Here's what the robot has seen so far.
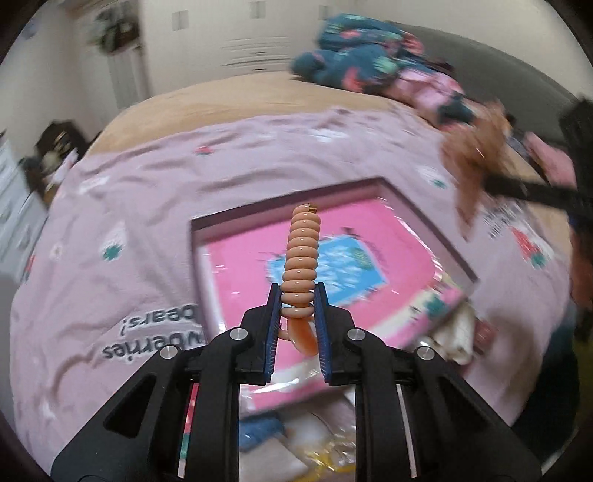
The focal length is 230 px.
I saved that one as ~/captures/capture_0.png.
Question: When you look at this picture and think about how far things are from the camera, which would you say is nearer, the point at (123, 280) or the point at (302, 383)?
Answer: the point at (302, 383)

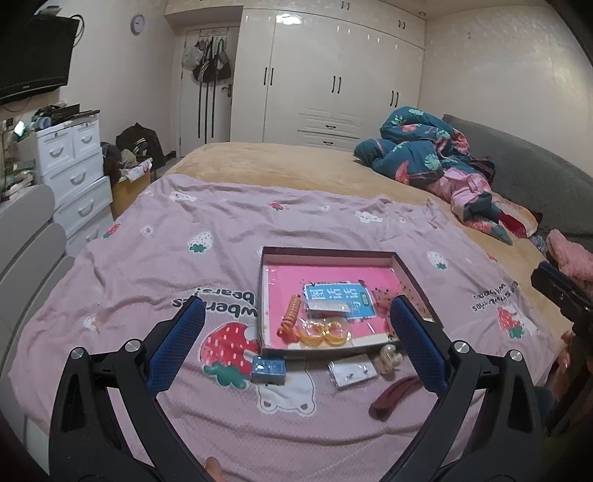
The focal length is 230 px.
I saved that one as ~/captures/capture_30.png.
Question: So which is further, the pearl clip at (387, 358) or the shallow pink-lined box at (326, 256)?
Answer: the shallow pink-lined box

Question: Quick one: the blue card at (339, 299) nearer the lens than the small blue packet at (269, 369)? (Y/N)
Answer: N

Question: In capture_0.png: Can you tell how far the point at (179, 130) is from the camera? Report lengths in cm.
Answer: approximately 57.6 centimetres

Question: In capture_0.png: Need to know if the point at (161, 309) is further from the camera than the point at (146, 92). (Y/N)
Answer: N

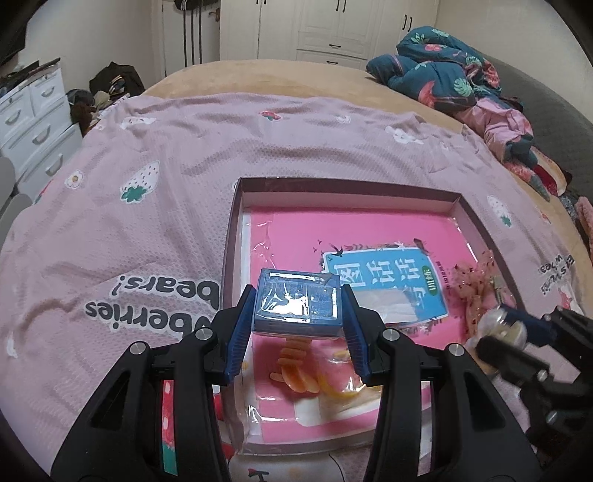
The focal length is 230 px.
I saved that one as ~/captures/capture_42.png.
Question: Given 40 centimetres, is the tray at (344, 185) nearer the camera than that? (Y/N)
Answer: Y

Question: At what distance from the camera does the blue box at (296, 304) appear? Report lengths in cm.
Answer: approximately 10.1 centimetres

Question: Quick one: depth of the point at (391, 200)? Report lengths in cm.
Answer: approximately 26.1 centimetres

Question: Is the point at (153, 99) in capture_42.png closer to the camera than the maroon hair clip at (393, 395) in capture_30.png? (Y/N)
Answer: N

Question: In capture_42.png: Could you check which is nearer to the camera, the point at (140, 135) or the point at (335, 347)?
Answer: the point at (335, 347)

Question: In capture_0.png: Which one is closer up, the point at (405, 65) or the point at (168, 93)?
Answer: the point at (405, 65)

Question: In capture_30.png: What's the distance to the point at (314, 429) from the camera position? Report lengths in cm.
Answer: approximately 19.9 centimetres

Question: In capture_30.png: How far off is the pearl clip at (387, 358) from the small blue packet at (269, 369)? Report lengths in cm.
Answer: approximately 16.3 centimetres

